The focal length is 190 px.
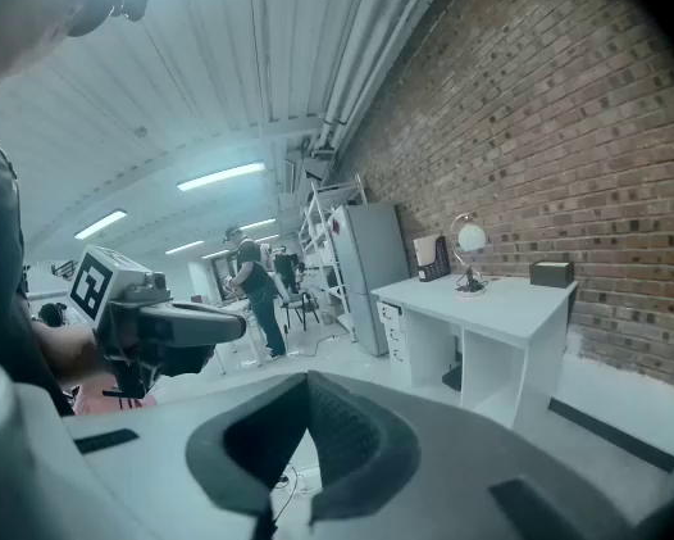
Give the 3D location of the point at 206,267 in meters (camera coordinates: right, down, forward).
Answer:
(-2.815, -0.082, 3.649)

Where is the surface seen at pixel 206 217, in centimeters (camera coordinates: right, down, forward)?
(-279.1, -119.1, 358.9)

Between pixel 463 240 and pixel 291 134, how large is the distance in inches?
89.44

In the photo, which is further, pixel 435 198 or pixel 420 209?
pixel 420 209

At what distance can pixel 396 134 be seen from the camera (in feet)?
5.083

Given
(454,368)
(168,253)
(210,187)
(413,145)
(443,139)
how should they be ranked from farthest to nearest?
1. (168,253)
2. (210,187)
3. (413,145)
4. (454,368)
5. (443,139)

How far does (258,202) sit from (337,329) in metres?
3.113

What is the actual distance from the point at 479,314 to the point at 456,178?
0.957 m

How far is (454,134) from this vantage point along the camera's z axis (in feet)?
3.460

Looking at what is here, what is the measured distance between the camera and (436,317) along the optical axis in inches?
34.54

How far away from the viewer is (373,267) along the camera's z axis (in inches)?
70.87

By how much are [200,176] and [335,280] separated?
230.2 cm

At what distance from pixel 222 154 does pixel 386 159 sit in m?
2.175

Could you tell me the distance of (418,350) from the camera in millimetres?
1315

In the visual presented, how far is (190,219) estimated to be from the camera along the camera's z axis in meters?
3.436

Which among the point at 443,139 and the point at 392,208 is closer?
the point at 443,139

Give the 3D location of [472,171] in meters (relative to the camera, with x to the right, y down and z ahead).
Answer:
(0.857, -0.614, 1.050)

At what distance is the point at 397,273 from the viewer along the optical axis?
73.49 inches

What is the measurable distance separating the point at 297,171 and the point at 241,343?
3.003m

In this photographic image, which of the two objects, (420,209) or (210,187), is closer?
(420,209)

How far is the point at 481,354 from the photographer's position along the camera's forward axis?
777 millimetres

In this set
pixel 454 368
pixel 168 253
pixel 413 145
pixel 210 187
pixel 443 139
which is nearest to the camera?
pixel 443 139

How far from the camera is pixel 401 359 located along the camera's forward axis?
1407 millimetres
